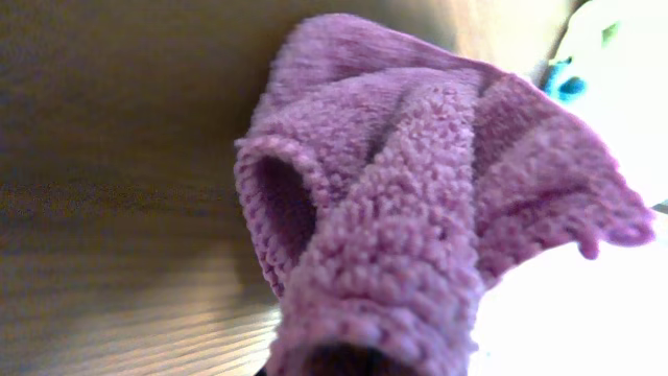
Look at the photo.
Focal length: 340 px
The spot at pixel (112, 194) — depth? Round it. Its depth is about 7 centimeters.
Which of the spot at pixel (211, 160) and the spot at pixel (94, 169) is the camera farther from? The spot at pixel (211, 160) is more distant.
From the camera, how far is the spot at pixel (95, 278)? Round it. Depth: 7 centimeters.
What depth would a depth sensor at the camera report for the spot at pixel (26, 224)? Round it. I'd estimate 6 centimeters.
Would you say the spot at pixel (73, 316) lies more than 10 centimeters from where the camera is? no
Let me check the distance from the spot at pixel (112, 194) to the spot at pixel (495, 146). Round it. They're about 9 centimeters apart.
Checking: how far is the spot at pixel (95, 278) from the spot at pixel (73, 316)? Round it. 1 centimeter
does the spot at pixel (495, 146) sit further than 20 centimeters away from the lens no
